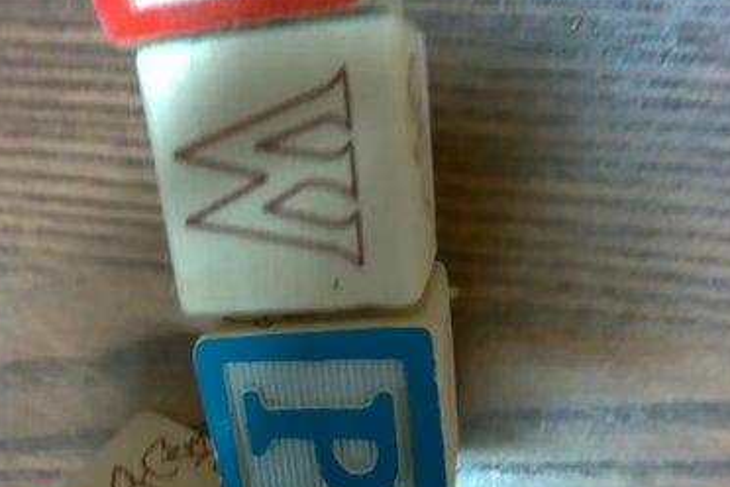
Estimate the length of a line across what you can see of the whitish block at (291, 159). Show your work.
Real size ~ 3.0 cm
Edges: (278, 27), (306, 309)
Apparent size = sqrt((306 - 278)**2 + (309 - 27)**2) = 283 px
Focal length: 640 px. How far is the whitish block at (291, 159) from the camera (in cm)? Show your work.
Depth = focal length * real size / apparent size = 640 * 3.0 / 283 = 6.8 cm
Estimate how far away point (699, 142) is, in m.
0.09
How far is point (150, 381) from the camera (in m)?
0.12
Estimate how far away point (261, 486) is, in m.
0.08
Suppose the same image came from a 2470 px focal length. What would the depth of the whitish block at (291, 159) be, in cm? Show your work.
Depth = focal length * real size / apparent size = 2470 * 3.0 / 283 = 26.2 cm
